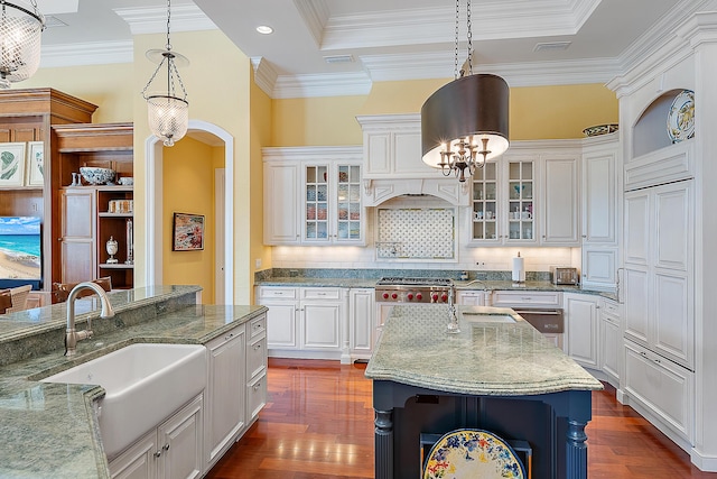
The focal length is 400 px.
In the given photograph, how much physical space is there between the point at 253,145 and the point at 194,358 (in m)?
3.30

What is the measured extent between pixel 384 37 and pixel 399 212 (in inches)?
81.4

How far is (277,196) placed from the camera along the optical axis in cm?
521

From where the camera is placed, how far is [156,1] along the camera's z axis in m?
4.39

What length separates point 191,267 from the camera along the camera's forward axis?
573 cm

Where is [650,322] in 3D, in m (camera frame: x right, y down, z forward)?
(2.35, 0.67, 3.25)

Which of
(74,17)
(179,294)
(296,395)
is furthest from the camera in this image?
(74,17)

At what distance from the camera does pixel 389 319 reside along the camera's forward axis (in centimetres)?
282

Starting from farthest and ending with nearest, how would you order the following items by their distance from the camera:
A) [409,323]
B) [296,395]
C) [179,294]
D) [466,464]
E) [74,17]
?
[74,17] > [296,395] > [179,294] > [409,323] > [466,464]

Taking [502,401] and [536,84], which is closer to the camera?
[502,401]

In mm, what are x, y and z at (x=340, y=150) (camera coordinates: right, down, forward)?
(-234, -1118, 5105)

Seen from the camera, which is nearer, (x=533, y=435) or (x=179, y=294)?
(x=533, y=435)

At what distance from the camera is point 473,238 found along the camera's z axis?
16.1 ft

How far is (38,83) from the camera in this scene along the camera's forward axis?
562 centimetres

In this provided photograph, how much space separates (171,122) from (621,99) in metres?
3.96

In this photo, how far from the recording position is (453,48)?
15.0 ft

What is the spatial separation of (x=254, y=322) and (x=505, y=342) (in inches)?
74.1

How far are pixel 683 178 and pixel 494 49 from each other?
2480 millimetres

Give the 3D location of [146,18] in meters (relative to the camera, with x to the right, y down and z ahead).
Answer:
(-2.44, -2.54, 4.65)

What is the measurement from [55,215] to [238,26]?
10.8ft

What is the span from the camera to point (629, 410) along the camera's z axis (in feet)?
11.7

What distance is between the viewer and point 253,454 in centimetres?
284

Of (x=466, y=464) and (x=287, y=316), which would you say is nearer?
(x=466, y=464)
